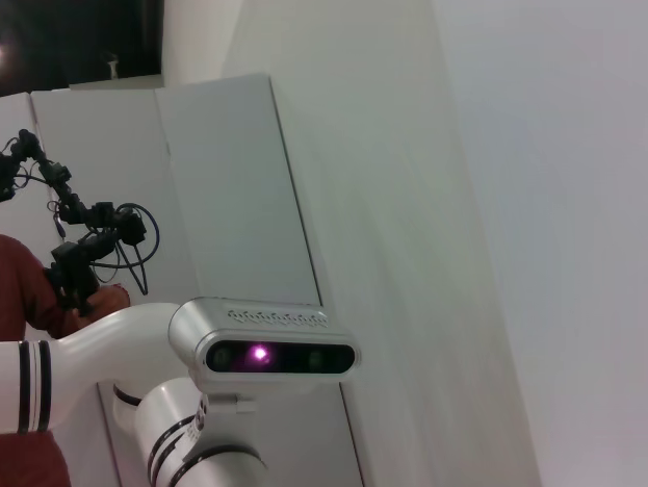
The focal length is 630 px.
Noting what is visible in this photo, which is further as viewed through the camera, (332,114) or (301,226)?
(301,226)

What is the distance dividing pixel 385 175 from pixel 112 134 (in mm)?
779

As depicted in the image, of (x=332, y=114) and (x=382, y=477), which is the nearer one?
(x=332, y=114)

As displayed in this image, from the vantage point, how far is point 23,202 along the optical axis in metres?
1.56

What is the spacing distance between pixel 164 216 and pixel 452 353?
0.89 m

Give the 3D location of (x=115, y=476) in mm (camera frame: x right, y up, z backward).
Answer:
(-594, -665, -1823)

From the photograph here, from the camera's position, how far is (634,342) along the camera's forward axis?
1.891 feet

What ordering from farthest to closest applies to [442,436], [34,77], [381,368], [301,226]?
[34,77]
[301,226]
[381,368]
[442,436]

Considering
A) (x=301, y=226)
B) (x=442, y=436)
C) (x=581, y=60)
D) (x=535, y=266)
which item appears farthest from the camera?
(x=301, y=226)

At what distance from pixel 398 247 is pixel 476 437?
0.41 meters

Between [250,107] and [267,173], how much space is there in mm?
192

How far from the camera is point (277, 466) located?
6.074ft

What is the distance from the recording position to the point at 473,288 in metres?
1.12

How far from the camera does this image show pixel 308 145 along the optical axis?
5.508ft

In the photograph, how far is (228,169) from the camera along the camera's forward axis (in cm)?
178.5

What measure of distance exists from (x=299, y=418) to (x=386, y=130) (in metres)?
0.97

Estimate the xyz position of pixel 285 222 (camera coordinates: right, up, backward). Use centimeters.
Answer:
(-11.3, 6.2, -183.9)

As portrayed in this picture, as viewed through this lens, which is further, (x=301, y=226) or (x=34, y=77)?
(x=34, y=77)

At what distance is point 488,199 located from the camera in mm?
734

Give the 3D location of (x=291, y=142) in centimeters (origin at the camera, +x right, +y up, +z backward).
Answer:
(-9.1, 28.7, -178.3)

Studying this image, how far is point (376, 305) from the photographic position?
60.14 inches

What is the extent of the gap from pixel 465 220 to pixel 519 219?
1.345ft

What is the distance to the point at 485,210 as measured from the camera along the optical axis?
29.41 inches
